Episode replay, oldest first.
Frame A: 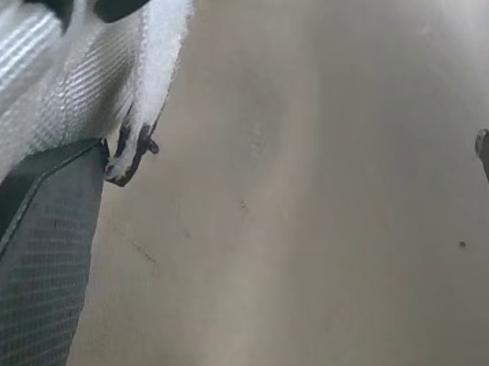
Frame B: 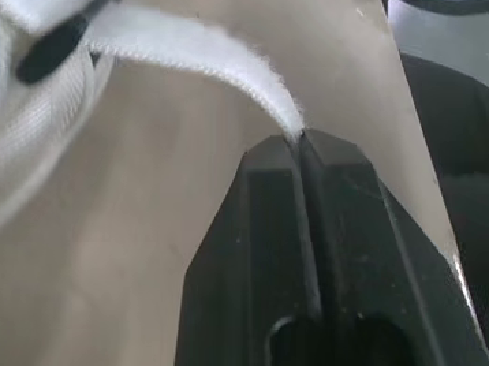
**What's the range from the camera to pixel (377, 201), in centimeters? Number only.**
7.1

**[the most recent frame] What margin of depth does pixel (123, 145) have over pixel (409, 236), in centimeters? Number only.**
10.0

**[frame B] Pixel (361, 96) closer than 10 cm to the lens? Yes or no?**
no

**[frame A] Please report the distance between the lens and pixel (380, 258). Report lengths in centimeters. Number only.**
15.6

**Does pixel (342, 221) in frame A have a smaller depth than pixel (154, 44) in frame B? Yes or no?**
no

